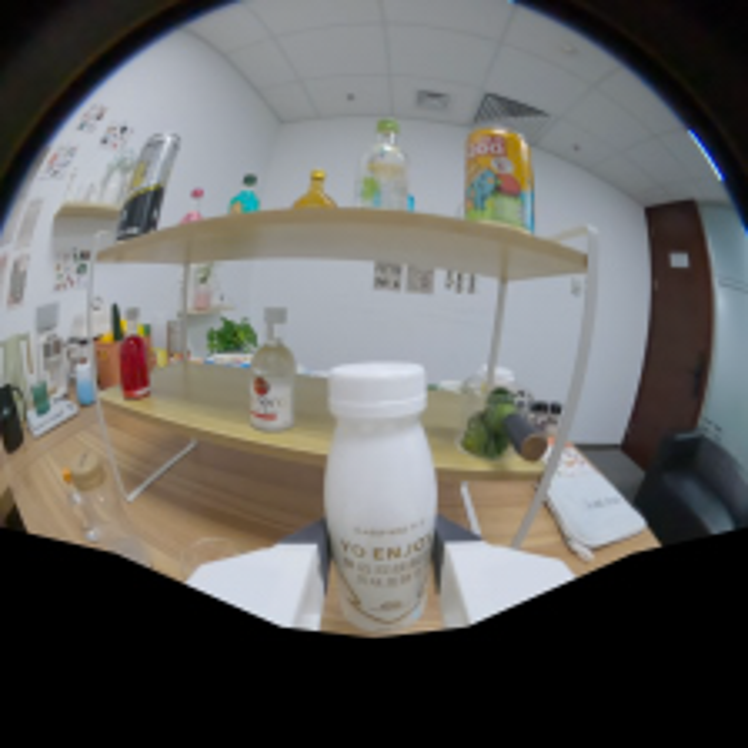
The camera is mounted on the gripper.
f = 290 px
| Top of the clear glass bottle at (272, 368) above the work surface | 23.2 cm. |
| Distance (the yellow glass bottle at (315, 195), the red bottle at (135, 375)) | 28.2 cm. |
